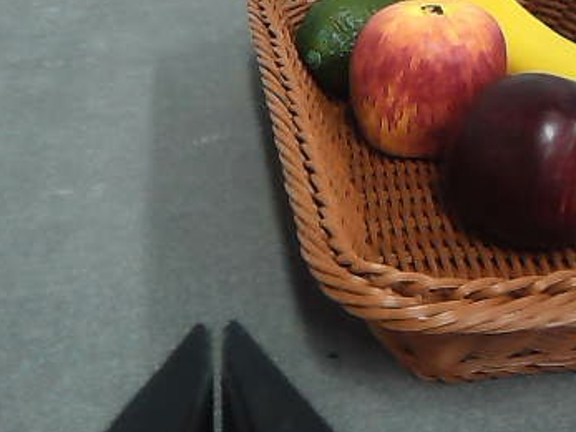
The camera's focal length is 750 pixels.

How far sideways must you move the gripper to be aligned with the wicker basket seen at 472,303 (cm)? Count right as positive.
6.9
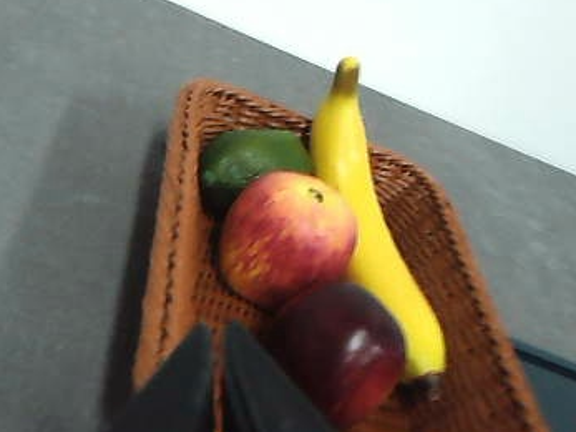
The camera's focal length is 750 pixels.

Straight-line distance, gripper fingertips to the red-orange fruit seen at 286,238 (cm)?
25.3
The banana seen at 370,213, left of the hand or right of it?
right
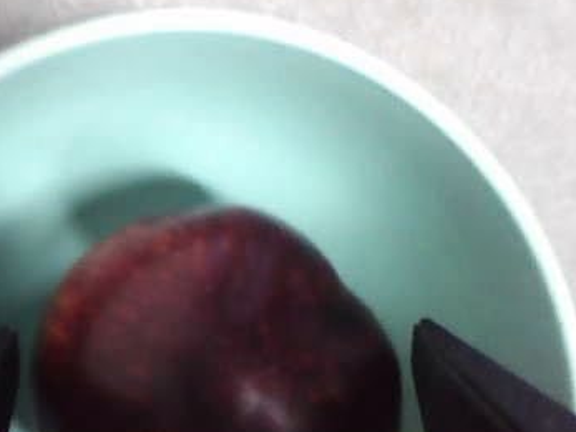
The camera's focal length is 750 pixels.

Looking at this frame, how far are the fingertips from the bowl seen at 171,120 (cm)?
4.9
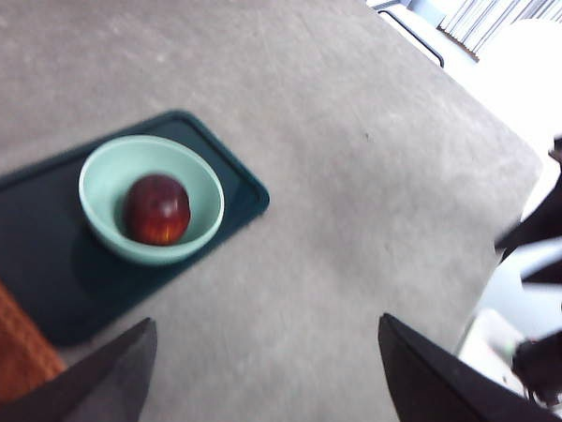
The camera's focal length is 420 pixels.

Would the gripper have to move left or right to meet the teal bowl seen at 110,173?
left
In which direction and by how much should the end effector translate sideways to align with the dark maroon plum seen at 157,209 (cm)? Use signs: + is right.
-9.5
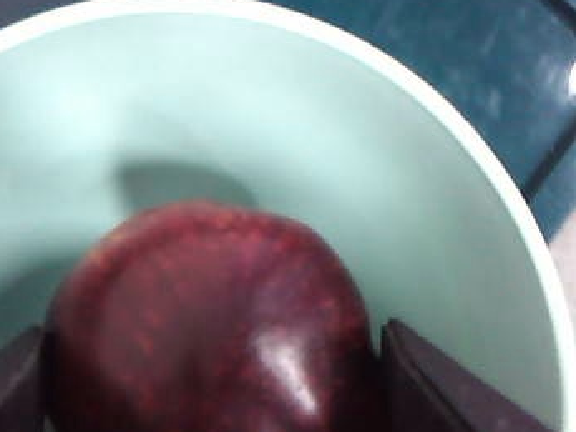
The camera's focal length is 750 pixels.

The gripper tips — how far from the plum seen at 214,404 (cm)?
2.2
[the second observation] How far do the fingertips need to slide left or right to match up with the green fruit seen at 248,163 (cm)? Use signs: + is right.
1.6
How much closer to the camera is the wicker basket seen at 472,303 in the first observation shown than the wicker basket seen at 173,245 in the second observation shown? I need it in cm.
12.8
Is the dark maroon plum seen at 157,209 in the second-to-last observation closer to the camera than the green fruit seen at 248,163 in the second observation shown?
Yes
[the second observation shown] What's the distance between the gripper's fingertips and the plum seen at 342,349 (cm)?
21.5
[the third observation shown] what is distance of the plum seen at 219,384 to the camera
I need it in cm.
10.4
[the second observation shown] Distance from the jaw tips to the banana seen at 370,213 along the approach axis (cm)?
30.4
